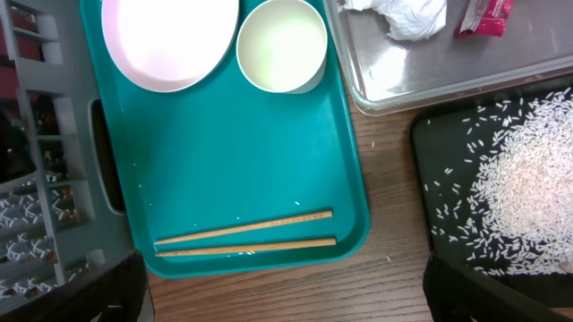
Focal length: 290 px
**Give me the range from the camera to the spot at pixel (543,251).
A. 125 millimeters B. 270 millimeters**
B.

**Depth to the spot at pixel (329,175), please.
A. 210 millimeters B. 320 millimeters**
B.

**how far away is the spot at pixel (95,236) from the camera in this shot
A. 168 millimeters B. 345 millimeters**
B.

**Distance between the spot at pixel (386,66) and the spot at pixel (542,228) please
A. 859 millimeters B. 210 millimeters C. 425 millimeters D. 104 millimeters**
B.

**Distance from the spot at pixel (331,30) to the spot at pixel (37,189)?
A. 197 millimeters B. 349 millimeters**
B.

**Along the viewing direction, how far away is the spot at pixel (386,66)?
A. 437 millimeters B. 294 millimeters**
B.

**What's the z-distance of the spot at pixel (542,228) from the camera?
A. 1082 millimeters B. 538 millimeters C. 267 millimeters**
C.

